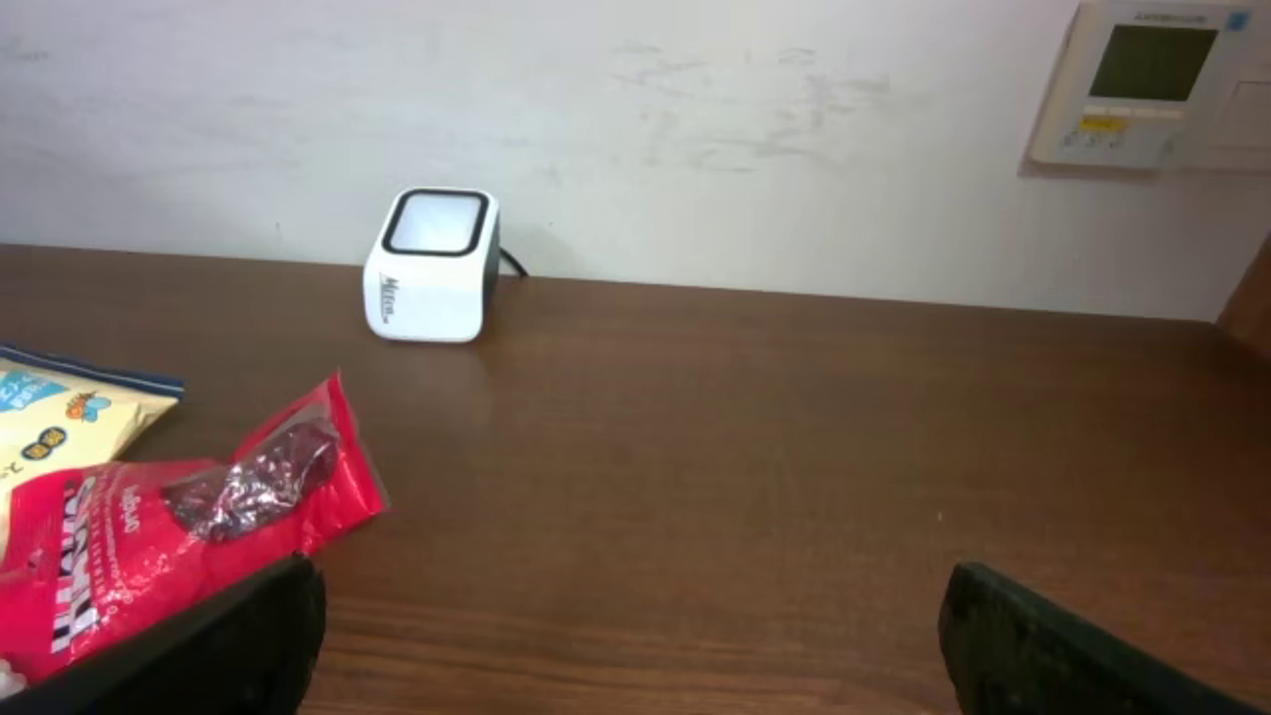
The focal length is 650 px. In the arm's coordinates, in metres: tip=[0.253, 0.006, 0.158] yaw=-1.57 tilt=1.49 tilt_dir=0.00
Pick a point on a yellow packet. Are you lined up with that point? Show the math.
Yellow packet: pixel (76, 408)
Going straight down, the gripper lands: below the image
Offset right in the image ≈ -0.288 m
Offset up in the image ≈ 0.211 m
Image right, in the arm's axes = (cos(yaw), sin(yaw)) = (cos(-1.57), sin(-1.57)) = (0.001, -1.000)
Image up, in the arm's axes = (-sin(yaw), cos(yaw)) = (1.000, 0.001)
Move = offset right × image right + offset up × image up = -0.288 × (0.001, -1.000) + 0.211 × (1.000, 0.001) = (0.211, 0.288) m
New position = tip + move = (0.253, 0.006) + (0.211, 0.288) = (0.464, 0.294) m
Length of the move = √(0.211² + 0.288²) = 0.357 m
Lined up (within 0.02 m)? 0.357 ≥ 0.02, so no
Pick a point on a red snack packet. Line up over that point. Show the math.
Red snack packet: pixel (140, 535)
Going straight down, the gripper lands: below the image
Offset right in the image ≈ -0.202 m
Offset up in the image ≈ 0.131 m
Image right, in the arm's axes = (cos(yaw), sin(yaw)) = (cos(-1.57), sin(-1.57)) = (0.001, -1.000)
Image up, in the arm's axes = (-sin(yaw), cos(yaw)) = (1.000, 0.001)
Move = offset right × image right + offset up × image up = -0.202 × (0.001, -1.000) + 0.131 × (1.000, 0.001) = (0.131, 0.202) m
New position = tip + move = (0.253, 0.006) + (0.131, 0.202) = (0.384, 0.208) m
Length of the move = √(0.131² + 0.202²) = 0.241 m
Lined up to begin with (within 0.02 m)? 0.241 ≥ 0.02, so no
